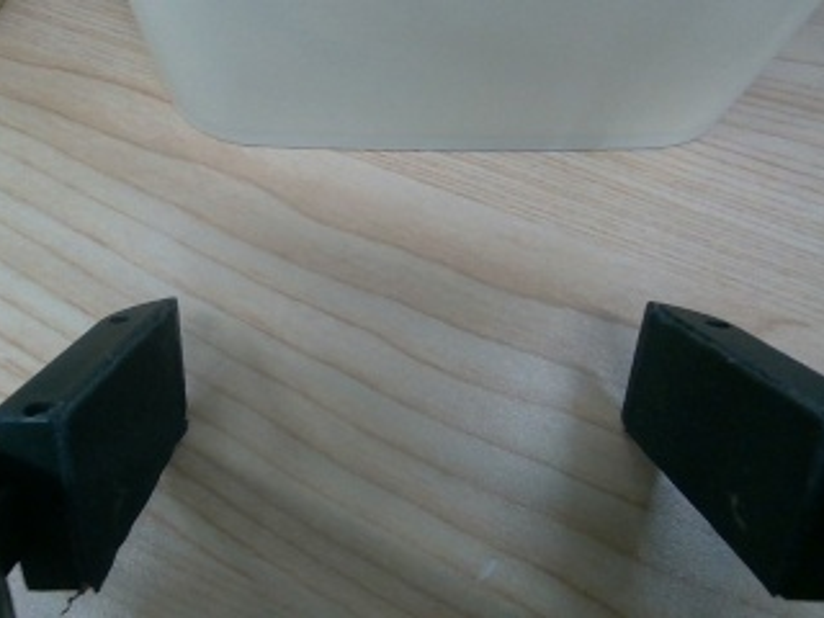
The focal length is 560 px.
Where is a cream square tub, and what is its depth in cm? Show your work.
Position in the image: (475, 68)
Edges: (166, 75), (755, 75)
Apparent size = 755 - 166 = 589 px
Physical size: about 12.3 cm
Distance = focal length * physical size / apparent size = 560 * 12.3 / 589 = 11.7 cm
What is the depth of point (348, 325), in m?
0.112
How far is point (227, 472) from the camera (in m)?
0.098
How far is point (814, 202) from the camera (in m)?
0.125
